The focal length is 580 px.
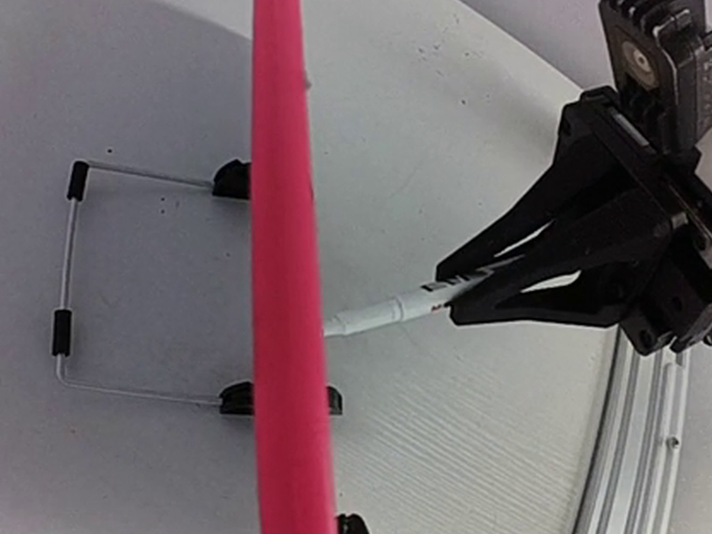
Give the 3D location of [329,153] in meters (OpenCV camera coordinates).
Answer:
(-0.021, -0.092, 0.465)

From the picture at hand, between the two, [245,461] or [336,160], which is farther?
[336,160]

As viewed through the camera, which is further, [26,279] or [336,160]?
[336,160]

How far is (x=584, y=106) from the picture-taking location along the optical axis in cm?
21.7

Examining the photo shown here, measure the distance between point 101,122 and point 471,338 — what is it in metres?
0.32

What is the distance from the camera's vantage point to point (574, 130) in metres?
0.22

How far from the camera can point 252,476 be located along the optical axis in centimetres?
32.4

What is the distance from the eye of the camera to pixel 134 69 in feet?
1.41

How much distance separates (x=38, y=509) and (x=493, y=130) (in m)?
0.51

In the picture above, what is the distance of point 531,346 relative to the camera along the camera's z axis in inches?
17.86

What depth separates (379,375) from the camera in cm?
38.8

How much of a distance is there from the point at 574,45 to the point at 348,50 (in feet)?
1.14

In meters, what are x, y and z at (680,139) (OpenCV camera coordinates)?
(0.100, -0.038, 0.157)

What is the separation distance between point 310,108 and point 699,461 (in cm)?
47.7

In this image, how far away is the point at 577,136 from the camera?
0.710 feet

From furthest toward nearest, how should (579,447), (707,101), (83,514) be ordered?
(579,447) > (83,514) > (707,101)

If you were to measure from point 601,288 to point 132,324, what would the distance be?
0.868ft

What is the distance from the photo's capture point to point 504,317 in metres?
0.21

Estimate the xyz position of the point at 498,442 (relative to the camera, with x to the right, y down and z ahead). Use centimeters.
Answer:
(10.4, 12.7, 40.0)

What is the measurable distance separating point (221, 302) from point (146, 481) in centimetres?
12.5

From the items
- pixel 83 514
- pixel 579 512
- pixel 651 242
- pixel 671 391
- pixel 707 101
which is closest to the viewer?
pixel 707 101

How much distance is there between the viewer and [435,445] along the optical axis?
1.247 feet
